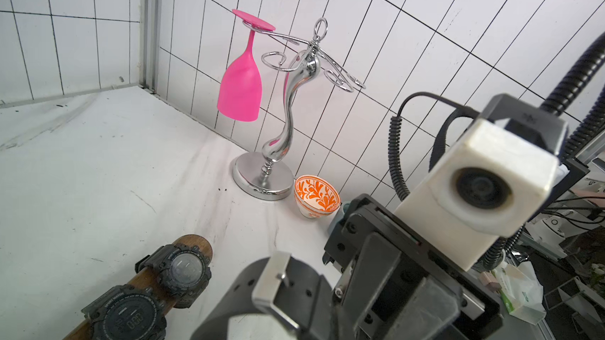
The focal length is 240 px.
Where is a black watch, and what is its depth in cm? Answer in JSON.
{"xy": [178, 263], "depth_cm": 29.0}
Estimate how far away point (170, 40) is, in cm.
59.5
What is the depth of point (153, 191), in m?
0.448
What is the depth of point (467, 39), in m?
0.493
